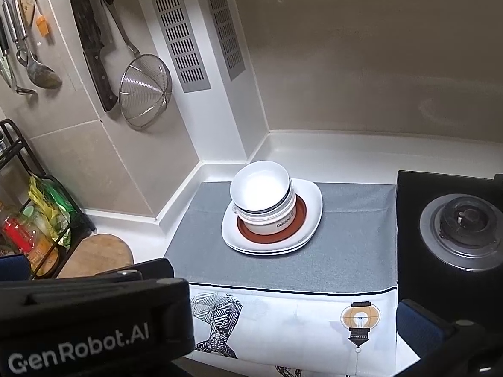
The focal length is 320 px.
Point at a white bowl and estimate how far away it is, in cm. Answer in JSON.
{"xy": [259, 189], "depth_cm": 62.8}
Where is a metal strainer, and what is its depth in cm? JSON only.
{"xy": [145, 87], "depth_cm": 56.7}
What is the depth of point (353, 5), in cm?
55.9
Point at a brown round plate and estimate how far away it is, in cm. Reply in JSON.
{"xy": [264, 239], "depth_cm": 64.9}
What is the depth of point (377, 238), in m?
0.61
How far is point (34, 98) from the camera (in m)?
0.52
